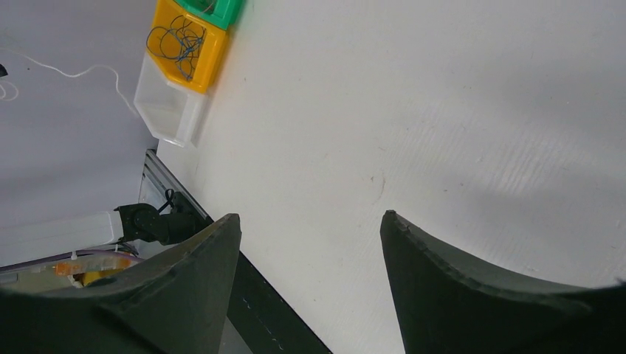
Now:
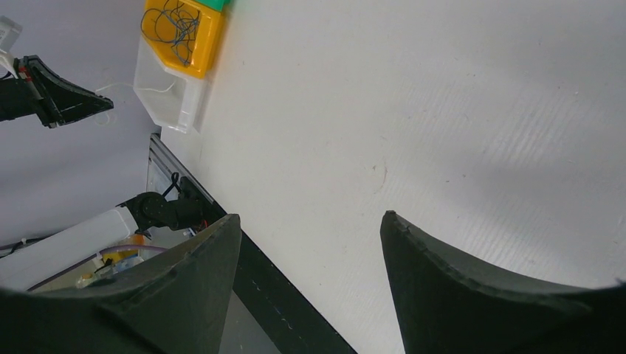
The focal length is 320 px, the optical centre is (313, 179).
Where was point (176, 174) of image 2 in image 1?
[170, 190]
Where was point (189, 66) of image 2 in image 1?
[191, 80]
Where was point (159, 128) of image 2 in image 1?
[155, 143]
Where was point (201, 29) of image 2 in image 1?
[206, 46]
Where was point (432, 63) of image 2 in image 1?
[430, 77]
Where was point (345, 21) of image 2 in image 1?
[346, 38]
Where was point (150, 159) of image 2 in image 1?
[144, 175]
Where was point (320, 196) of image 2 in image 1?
[316, 208]
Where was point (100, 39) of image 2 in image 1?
[105, 54]
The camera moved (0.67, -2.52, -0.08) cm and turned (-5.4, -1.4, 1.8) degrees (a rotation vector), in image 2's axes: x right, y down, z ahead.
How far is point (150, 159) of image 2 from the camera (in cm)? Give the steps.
In image 1: (144, 175)
Lens distortion: small
Corrected for the turn = (144, 175) rotated by (5.4, 1.4, -1.8) degrees = (153, 150)
Shift in y = 150 - 159 = -9 px, too small to triangulate
Estimated depth ≈ 86.3 cm
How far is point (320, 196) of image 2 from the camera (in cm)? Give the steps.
In image 1: (316, 208)
Lens distortion: small
Corrected for the turn = (316, 208) rotated by (5.4, 1.4, -1.8) degrees = (324, 178)
Shift in y = 178 - 196 = -18 px
Pixels from centre = 178 - 179 = -1 px
Depth = (focal length × move down - pixels from centre × move ahead) / shift = (320 × (-2.52) - (-1) × (-0.08)) / (-18) = (-806.4 - 0.08) / (-18) = -806.48 / (-18) = 44.8 cm
